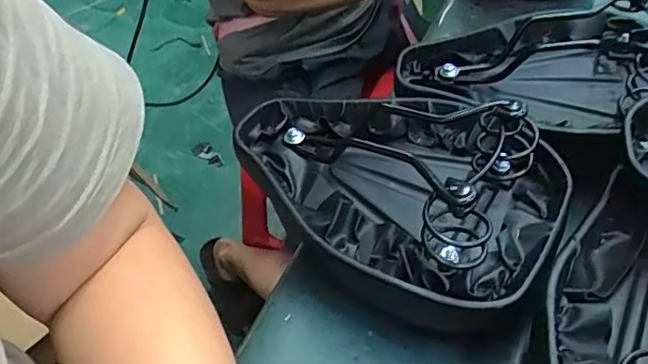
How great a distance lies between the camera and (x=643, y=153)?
1.291 ft

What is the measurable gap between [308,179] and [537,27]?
0.26 metres

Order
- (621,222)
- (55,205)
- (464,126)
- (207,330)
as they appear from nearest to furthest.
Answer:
(55,205)
(207,330)
(621,222)
(464,126)

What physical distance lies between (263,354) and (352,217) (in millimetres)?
118

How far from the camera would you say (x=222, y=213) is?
1605mm

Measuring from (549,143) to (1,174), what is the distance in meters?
0.39

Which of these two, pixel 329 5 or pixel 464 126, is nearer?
pixel 464 126

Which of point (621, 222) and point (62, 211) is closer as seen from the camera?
point (62, 211)

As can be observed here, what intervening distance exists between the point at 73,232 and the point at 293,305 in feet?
0.62

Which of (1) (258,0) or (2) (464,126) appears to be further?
(1) (258,0)

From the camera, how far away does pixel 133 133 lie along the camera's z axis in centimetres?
30.4

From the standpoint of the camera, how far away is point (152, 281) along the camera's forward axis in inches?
12.48

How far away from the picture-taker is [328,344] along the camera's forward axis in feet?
1.32

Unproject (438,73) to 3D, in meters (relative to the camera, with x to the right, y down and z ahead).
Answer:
(0.110, -0.105, 0.533)

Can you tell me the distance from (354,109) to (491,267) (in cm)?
18.4

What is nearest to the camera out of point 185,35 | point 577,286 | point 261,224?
point 577,286

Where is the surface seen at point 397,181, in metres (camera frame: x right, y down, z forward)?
(0.058, 0.000, 0.441)

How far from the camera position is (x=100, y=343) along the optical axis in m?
0.29

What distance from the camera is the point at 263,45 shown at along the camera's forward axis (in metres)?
0.85

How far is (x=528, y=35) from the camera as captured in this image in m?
0.52

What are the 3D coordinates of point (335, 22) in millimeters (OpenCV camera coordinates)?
(18, -240, 833)

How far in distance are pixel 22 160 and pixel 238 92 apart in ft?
2.17

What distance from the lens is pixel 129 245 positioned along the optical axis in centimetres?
32.8
